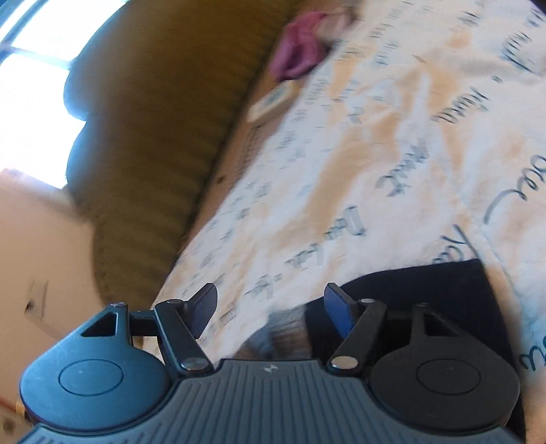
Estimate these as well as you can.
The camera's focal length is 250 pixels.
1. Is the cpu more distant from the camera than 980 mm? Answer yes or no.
Can't see any cpu.
2. Do you have the small pink-purple cloth in sight? Answer yes or no.
Yes.
